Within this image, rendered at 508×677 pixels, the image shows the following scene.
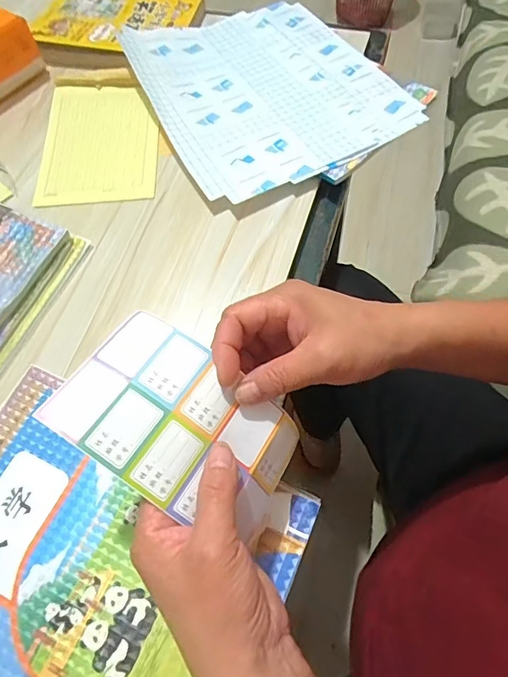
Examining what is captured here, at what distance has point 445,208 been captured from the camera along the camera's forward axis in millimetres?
702

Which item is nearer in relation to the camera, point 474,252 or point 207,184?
point 207,184

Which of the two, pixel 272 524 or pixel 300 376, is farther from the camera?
pixel 272 524

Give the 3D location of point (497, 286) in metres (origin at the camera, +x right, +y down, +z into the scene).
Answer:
(0.318, -0.068, 0.571)

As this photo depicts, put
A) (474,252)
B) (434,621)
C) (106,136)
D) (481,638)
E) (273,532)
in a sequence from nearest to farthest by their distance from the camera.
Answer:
(481,638) → (434,621) → (273,532) → (106,136) → (474,252)

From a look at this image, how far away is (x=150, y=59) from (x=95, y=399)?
460 millimetres

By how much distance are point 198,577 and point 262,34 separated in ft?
2.04

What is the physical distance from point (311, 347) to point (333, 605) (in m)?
0.72

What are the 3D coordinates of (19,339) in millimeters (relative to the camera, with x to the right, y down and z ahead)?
(-210, 1, 391)

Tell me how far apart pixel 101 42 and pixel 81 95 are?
0.08 meters

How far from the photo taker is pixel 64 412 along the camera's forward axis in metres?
0.24

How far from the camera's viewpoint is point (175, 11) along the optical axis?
1.942 feet

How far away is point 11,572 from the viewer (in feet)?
0.99

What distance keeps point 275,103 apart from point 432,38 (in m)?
1.40

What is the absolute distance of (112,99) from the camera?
52.6 cm

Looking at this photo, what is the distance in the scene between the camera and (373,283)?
0.51m

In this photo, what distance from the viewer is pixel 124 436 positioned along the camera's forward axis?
23.8 centimetres

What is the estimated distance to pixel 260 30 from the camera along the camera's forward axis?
1.868ft

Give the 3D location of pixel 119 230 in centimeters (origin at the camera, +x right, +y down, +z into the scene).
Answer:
(-13.9, -11.2, 45.2)

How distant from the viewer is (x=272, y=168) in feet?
1.48

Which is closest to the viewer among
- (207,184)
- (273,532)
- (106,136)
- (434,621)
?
(434,621)

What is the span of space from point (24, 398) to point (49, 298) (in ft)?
0.34

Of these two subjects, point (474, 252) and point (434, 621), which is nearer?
point (434, 621)
